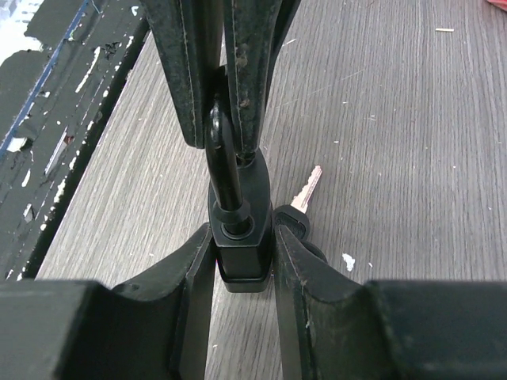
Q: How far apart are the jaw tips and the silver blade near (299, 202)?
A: 65 millimetres
